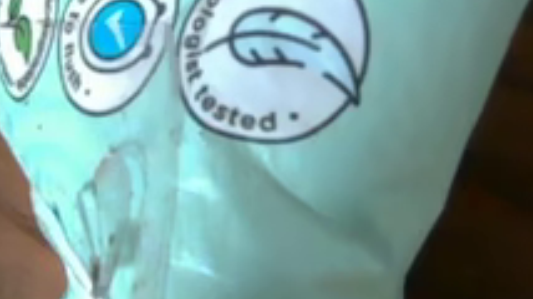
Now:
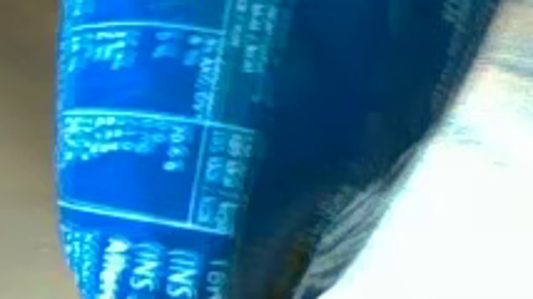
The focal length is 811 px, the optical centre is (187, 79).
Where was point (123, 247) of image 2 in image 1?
moved
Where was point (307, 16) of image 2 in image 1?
moved
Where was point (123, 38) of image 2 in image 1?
moved
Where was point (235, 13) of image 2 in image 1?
moved
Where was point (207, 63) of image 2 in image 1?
moved
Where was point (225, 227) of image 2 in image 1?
moved
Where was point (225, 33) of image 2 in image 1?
moved
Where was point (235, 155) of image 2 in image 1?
moved
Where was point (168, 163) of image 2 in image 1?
moved
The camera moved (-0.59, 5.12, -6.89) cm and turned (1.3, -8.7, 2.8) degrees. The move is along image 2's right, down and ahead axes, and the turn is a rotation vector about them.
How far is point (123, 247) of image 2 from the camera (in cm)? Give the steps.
In image 1: it moved, so can't triangulate
Depth ≈ 6.5 cm
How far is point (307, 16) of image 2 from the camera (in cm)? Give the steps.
In image 1: it moved, so can't triangulate
Depth ≈ 6.5 cm
